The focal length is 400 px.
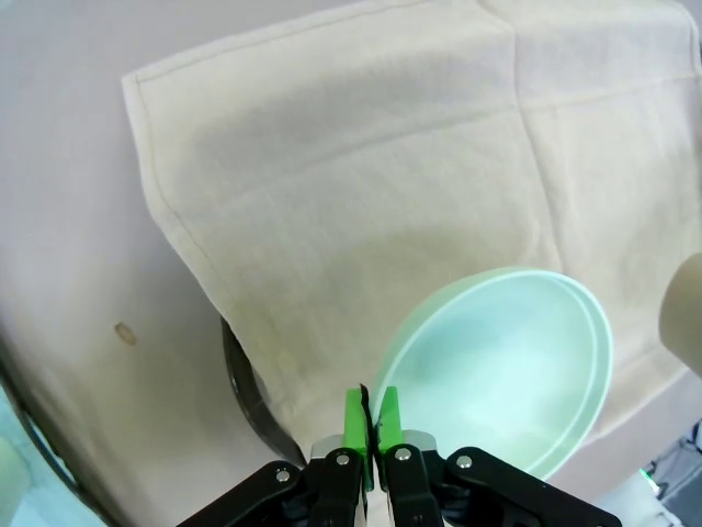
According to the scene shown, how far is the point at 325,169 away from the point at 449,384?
0.121 m

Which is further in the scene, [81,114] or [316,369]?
[316,369]

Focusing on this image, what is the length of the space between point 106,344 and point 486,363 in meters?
0.200

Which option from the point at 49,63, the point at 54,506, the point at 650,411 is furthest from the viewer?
the point at 650,411

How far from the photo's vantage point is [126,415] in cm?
20.7

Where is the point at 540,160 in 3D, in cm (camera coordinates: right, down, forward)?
(12.7, -7.2, 23.0)

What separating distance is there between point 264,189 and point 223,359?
97mm

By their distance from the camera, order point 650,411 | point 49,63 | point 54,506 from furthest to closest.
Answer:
point 650,411 → point 54,506 → point 49,63

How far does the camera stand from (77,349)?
19.0 cm

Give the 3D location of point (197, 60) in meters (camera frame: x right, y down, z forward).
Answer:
(-0.074, -0.107, 0.172)

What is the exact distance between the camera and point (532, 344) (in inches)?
6.47

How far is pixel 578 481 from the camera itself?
34.8 centimetres

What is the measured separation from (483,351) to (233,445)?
0.534 feet

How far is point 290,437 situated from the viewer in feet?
0.768

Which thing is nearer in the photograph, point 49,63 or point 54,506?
point 49,63

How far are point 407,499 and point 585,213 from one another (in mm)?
249

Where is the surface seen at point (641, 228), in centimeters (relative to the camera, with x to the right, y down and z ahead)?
(25.4, -3.7, 27.4)

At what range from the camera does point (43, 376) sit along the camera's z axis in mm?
187

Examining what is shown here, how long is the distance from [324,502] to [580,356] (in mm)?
140

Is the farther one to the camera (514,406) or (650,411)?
(650,411)

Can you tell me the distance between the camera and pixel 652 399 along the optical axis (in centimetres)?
34.9

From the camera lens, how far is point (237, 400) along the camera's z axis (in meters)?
0.221

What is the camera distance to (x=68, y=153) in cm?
16.6
